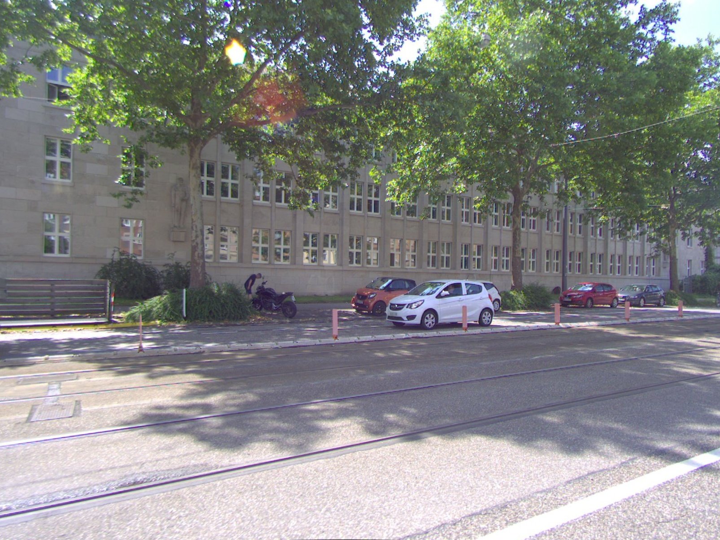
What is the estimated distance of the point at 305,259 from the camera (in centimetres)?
2823

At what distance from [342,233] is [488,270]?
13.6 metres

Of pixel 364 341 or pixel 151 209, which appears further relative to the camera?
pixel 151 209

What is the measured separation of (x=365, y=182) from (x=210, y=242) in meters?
11.2

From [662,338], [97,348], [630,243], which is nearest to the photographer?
[97,348]

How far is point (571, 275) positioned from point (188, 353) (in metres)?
40.5

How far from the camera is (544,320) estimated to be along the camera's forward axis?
15.5 meters

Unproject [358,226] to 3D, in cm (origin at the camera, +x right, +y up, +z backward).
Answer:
(-10, 287, -3007)

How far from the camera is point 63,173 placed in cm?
2322

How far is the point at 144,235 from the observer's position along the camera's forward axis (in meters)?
22.9

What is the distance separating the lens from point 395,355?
8398 millimetres

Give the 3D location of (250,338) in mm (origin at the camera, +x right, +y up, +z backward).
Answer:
(-2668, -1596, -10745)

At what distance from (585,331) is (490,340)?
3629mm

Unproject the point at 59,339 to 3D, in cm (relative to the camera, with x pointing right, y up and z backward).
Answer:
(-688, -154, -992)

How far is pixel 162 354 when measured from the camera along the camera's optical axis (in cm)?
804

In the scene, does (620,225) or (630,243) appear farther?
(630,243)

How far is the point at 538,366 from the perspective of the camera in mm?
7635

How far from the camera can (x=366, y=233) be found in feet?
100

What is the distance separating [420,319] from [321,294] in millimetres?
11131

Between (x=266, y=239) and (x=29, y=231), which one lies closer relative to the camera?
(x=29, y=231)

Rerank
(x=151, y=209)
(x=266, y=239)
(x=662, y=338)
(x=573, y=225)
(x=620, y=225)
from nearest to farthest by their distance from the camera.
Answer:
(x=662, y=338) < (x=151, y=209) < (x=266, y=239) < (x=620, y=225) < (x=573, y=225)

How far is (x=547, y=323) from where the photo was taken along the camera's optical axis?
46.5 feet

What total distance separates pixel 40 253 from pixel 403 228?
21.6m
